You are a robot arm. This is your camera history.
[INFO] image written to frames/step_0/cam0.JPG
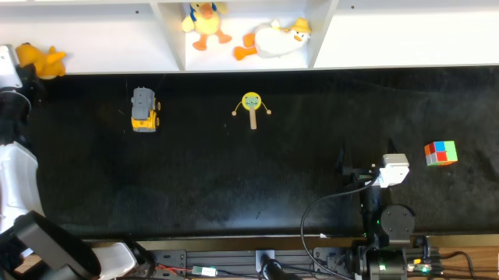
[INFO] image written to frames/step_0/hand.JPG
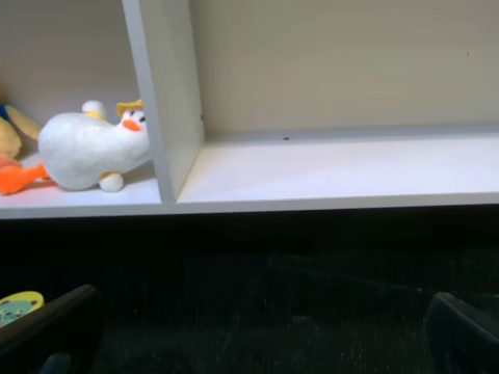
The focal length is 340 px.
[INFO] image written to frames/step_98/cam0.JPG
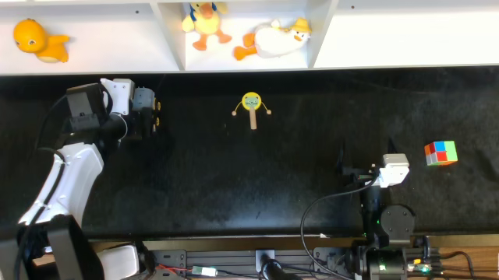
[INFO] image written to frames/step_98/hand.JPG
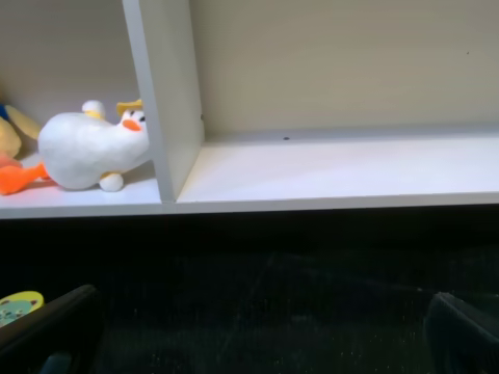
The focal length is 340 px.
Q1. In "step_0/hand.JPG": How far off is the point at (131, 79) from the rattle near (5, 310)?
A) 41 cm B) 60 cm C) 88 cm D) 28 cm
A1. D

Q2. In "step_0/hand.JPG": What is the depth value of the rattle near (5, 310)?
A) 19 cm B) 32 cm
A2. B

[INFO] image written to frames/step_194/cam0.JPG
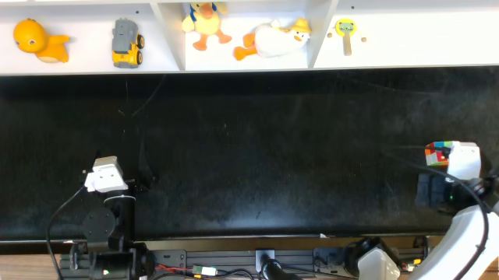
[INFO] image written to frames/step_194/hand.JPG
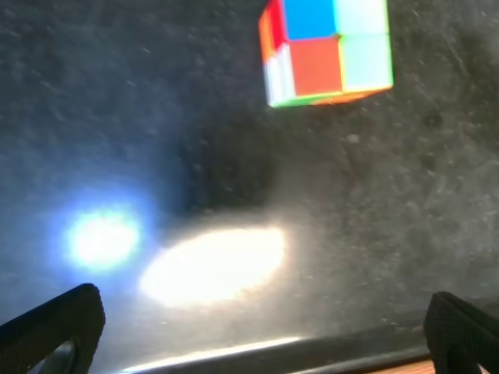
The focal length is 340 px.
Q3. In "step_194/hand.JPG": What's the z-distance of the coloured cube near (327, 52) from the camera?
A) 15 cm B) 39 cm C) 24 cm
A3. A

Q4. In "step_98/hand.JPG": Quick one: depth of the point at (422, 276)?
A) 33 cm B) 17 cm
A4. A

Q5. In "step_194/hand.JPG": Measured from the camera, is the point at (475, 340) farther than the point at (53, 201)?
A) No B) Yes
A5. A

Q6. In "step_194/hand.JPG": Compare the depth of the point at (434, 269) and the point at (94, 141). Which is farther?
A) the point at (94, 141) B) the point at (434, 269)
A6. B

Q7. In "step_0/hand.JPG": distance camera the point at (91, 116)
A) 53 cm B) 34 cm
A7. B

